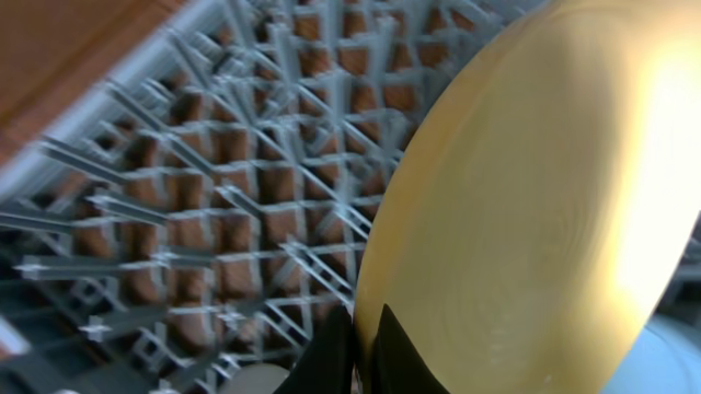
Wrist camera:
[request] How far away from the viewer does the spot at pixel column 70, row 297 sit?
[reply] approx. 0.270 meters
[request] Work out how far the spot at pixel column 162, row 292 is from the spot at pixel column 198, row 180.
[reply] approx. 0.093 meters
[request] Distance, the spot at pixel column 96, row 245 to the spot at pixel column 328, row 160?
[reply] approx. 0.198 meters
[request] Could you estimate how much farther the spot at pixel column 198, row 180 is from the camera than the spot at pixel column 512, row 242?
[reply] approx. 0.168 meters
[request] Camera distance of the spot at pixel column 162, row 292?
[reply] approx. 0.277 meters
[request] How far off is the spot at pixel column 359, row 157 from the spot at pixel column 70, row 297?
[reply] approx. 0.251 meters
